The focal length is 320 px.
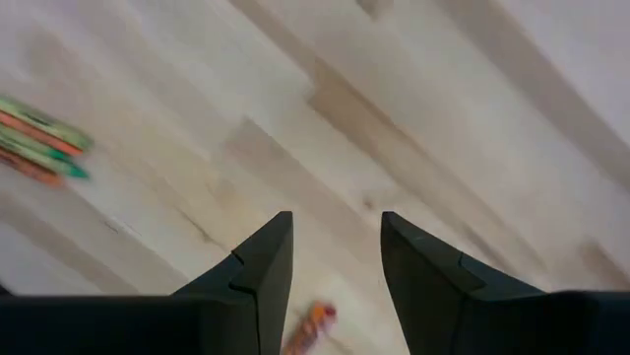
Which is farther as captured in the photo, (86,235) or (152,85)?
(86,235)

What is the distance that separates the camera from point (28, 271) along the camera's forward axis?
0.883 ft

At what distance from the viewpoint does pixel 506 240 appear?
0.644 ft

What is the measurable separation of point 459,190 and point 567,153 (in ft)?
0.193

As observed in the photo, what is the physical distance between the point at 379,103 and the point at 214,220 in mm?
136

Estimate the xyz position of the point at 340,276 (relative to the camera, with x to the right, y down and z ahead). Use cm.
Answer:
(1.9, 7.1, 22.5)

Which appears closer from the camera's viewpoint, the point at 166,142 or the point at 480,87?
the point at 480,87

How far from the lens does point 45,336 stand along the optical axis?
33 mm

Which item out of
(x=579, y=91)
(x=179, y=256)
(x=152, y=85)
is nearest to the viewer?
(x=579, y=91)

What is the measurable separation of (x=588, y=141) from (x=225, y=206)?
0.216 metres

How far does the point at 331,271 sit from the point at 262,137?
10.4 cm

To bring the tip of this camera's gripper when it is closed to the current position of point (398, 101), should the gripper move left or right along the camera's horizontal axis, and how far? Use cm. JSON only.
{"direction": "right", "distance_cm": 3.7}

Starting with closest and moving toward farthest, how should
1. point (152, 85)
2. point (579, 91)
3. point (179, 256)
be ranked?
1. point (579, 91)
2. point (152, 85)
3. point (179, 256)

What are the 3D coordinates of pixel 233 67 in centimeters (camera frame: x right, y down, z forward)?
(-4.6, -6.2, 18.4)

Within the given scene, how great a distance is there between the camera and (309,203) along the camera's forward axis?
0.208 metres

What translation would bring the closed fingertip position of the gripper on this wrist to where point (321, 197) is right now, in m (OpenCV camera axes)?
(-0.005, -0.004, 0.096)

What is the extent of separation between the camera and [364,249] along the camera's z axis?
0.701 feet

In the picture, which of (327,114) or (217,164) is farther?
(217,164)

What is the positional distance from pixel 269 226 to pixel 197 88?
133 mm

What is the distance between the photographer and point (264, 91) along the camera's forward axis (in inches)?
7.35

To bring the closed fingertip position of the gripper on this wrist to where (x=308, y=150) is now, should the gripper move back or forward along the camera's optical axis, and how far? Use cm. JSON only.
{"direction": "forward", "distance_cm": 8.6}

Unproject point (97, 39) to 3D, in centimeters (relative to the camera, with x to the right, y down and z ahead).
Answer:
(-12.9, -8.1, 19.0)

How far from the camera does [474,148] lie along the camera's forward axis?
0.180 m

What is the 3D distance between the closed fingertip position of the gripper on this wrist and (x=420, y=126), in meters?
0.098

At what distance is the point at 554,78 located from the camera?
162mm

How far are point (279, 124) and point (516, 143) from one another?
134 millimetres

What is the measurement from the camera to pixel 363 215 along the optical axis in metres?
0.205
